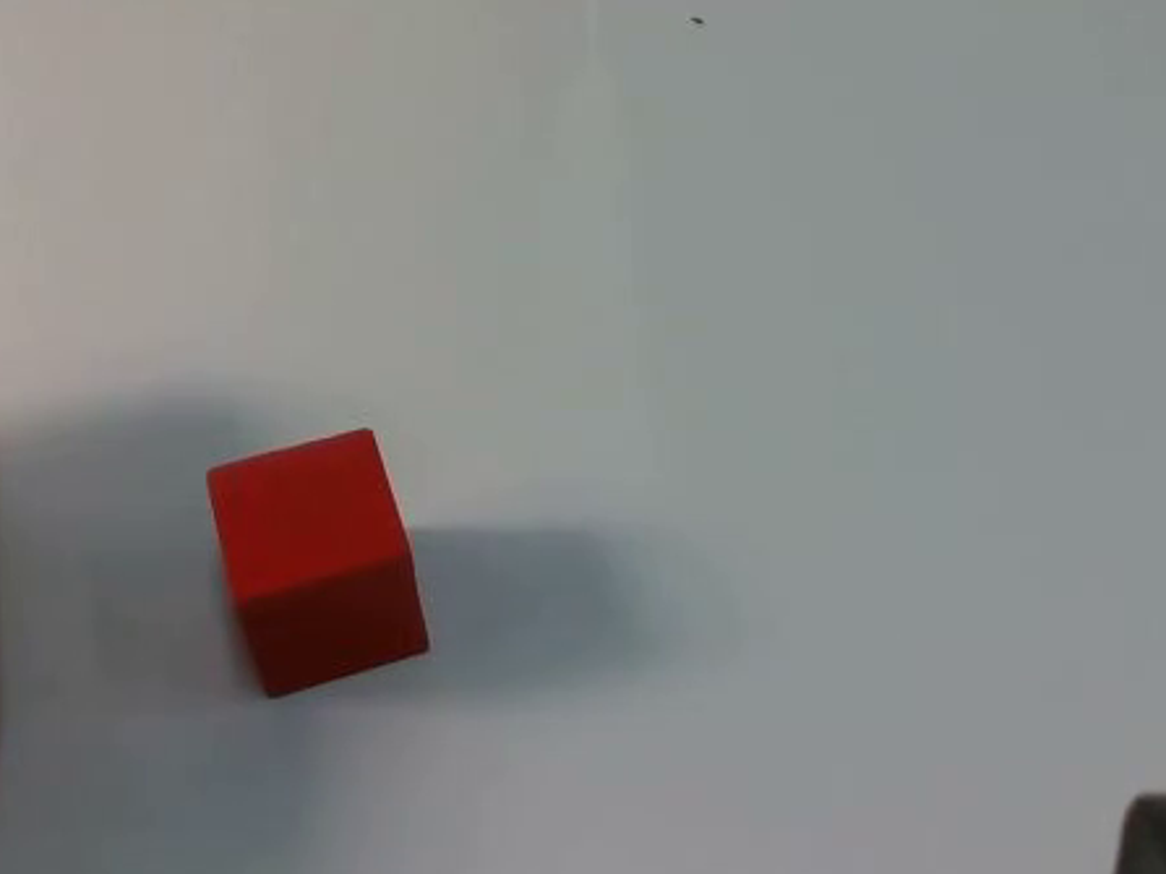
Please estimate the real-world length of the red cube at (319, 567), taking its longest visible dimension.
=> 2.7 inches
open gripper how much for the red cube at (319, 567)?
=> 1.9 inches
